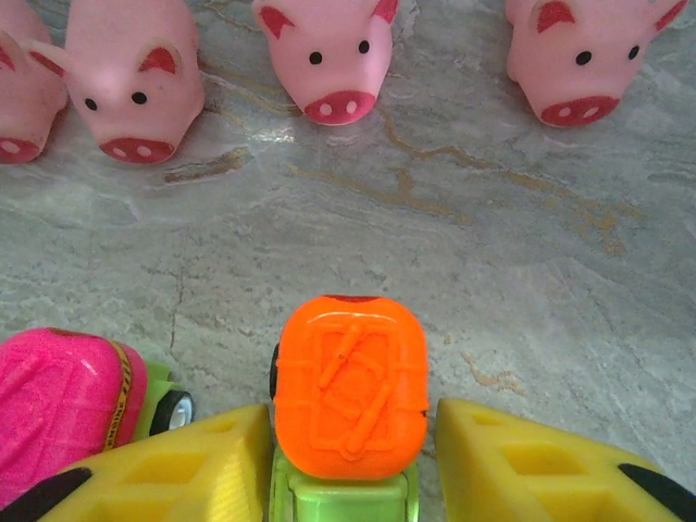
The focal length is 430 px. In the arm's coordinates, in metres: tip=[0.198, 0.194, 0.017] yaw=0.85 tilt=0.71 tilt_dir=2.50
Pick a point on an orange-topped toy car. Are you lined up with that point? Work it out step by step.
Orange-topped toy car: pixel (351, 402)
Spot straight below the gripper: (354, 422)
Gap right in the image ≈ 0.002 m
Gap up in the image ≈ 0.006 m
Image right, in the arm's axes = (cos(yaw), sin(yaw)) = (cos(0.85), sin(0.85)) = (0.660, 0.751)
Image up, in the arm's axes = (-sin(yaw), cos(yaw)) = (-0.751, 0.660)
Move = gap right * image right + gap up * image up = 0.002 * (0.660, 0.751) + 0.006 * (-0.751, 0.660) = (-0.003, 0.005) m
New position = tip + move = (0.198, 0.194) + (-0.003, 0.005) = (0.195, 0.199) m
Distance to move = sqrt((-0.003)^2 + 0.005^2) = 0.006 m
Lined up (within 0.02 m)? 0.006 < 0.02, so yes
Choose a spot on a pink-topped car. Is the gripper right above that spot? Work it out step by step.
Pink-topped car: pixel (60, 402)
Spot straight below the gripper: (354, 422)
Gap right in the image ≈ -0.046 m
Gap up in the image ≈ 0.006 m
Image right, in the arm's axes = (cos(yaw), sin(yaw)) = (cos(0.85), sin(0.85)) = (0.660, 0.751)
Image up, in the arm's axes = (-sin(yaw), cos(yaw)) = (-0.751, 0.660)
Move = gap right * image right + gap up * image up = -0.046 * (0.660, 0.751) + 0.006 * (-0.751, 0.660) = (-0.035, -0.031) m
New position = tip + move = (0.198, 0.194) + (-0.035, -0.031) = (0.163, 0.163) m
Distance to move = sqrt((-0.035)^2 + (-0.031)^2) = 0.047 m
Lined up (within 0.02 m)? 0.047 >= 0.02, so no
